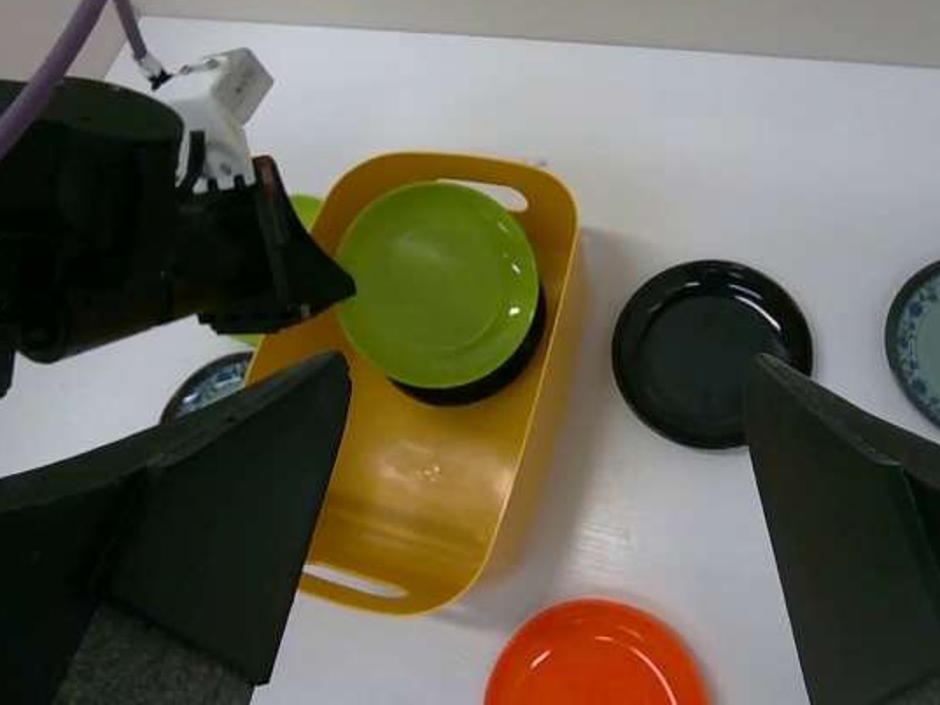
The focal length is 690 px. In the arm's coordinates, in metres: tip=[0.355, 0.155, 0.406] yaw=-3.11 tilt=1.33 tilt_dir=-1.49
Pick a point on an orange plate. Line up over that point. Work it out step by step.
Orange plate: pixel (585, 651)
Spot straight below the gripper: (676, 538)
Error right in the image ≈ -0.065 m
Error up in the image ≈ -0.072 m
Image right, in the arm's axes = (cos(yaw), sin(yaw)) = (cos(-3.11), sin(-3.11)) = (-1.000, -0.032)
Image up, in the arm's axes = (-sin(yaw), cos(yaw)) = (0.032, -1.000)
Move = error right × image right + error up × image up = -0.065 × (-1.000, -0.032) + (-0.072) × (0.032, -1.000) = (0.063, 0.074) m
New position = tip + move = (0.355, 0.155) + (0.063, 0.074) = (0.418, 0.229) m
Length of the move = √(0.063² + 0.074²) = 0.097 m
Already lined up (within 0.02 m)? 0.097 ≥ 0.02, so no
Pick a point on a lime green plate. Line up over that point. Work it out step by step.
Lime green plate: pixel (441, 266)
Spot straight below the gripper: (676, 538)
Error right in the image ≈ -0.158 m
Error up in the image ≈ 0.190 m
Image right, in the arm's axes = (cos(yaw), sin(yaw)) = (cos(-3.11), sin(-3.11)) = (-1.000, -0.032)
Image up, in the arm's axes = (-sin(yaw), cos(yaw)) = (0.032, -1.000)
Move = error right × image right + error up × image up = -0.158 × (-1.000, -0.032) + 0.190 × (0.032, -1.000) = (0.164, -0.185) m
New position = tip + move = (0.355, 0.155) + (0.164, -0.185) = (0.519, -0.030) m
Length of the move = √(0.164² + (-0.185)²) = 0.247 m
Already lined up (within 0.02 m)? 0.247 ≥ 0.02, so no
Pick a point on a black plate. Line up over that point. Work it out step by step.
Black plate: pixel (690, 329)
Spot straight below the gripper: (676, 538)
Error right in the image ≈ 0.022 m
Error up in the image ≈ 0.155 m
Image right, in the arm's axes = (cos(yaw), sin(yaw)) = (cos(-3.11), sin(-3.11)) = (-1.000, -0.032)
Image up, in the arm's axes = (-sin(yaw), cos(yaw)) = (0.032, -1.000)
Move = error right × image right + error up × image up = 0.022 × (-1.000, -0.032) + 0.155 × (0.032, -1.000) = (-0.017, -0.156) m
New position = tip + move = (0.355, 0.155) + (-0.017, -0.156) = (0.338, -0.001) m
Length of the move = √((-0.017)² + (-0.156)²) = 0.157 m
Already lined up (within 0.02 m)? 0.157 ≥ 0.02, so no
